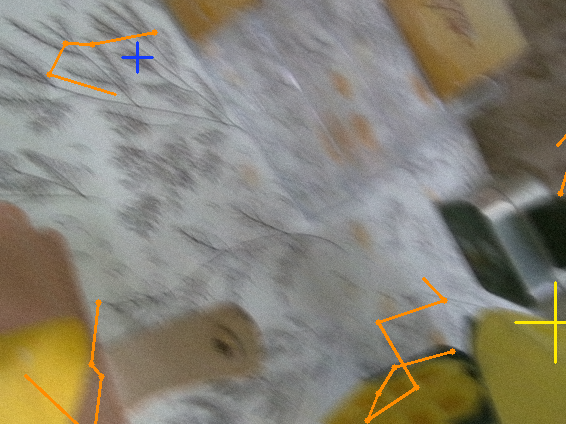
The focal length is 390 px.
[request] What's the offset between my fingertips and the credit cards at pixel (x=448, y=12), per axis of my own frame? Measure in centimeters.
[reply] 9.3 cm right, then 6.8 cm up, then 16.1 cm forward
